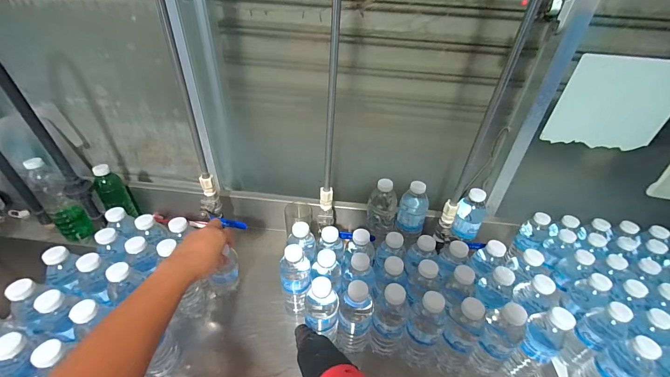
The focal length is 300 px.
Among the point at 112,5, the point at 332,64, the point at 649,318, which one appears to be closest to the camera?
the point at 332,64

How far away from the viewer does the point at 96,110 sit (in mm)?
810

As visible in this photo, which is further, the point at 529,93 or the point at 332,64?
the point at 529,93

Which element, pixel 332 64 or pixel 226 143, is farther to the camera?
pixel 226 143

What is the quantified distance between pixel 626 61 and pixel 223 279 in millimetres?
939

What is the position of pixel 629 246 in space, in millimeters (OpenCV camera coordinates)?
(616, 121, 627)

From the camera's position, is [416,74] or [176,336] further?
[416,74]

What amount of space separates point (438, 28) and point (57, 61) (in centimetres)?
94.8

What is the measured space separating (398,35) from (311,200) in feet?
1.573

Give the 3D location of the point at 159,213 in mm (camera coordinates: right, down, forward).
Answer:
(-479, 69, 818)

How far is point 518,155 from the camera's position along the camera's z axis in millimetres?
633

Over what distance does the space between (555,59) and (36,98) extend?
4.043 ft

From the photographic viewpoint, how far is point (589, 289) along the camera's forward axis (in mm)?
559

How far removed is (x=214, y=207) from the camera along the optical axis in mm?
647

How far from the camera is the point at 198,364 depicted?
1.784 ft

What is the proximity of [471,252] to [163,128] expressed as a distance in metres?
0.810

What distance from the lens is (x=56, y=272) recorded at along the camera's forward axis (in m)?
0.501

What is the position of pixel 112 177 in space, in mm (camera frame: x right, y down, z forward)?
(-529, -26, 713)

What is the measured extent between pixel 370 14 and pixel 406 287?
650mm

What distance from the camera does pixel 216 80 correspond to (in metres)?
0.691

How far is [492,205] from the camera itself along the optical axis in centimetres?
70.9

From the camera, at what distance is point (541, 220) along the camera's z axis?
2.234 ft

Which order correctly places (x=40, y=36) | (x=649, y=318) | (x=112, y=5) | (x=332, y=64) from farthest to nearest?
(x=40, y=36), (x=112, y=5), (x=649, y=318), (x=332, y=64)
